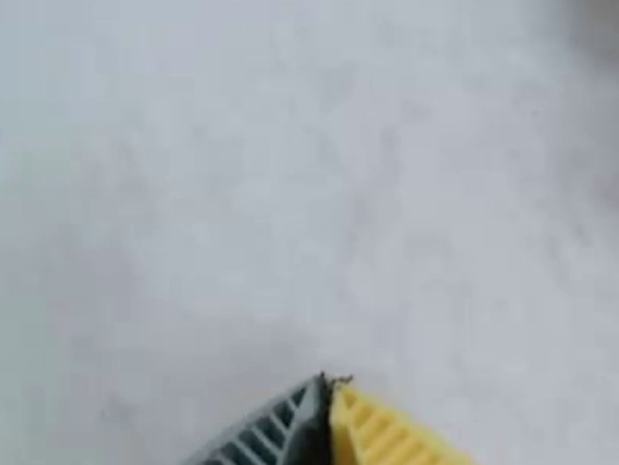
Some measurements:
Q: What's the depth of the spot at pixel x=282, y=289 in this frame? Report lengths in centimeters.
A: It's 16.9 cm away.
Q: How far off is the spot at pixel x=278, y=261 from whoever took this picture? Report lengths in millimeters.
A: Somewhere near 172 mm.
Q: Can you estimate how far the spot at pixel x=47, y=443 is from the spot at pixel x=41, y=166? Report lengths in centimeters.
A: Estimated: 7.6 cm.
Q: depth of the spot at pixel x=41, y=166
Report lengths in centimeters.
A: The camera is 20.4 cm from the spot at pixel x=41, y=166.
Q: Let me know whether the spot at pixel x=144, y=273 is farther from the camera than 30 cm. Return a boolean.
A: false
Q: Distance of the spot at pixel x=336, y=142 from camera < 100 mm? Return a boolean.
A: false
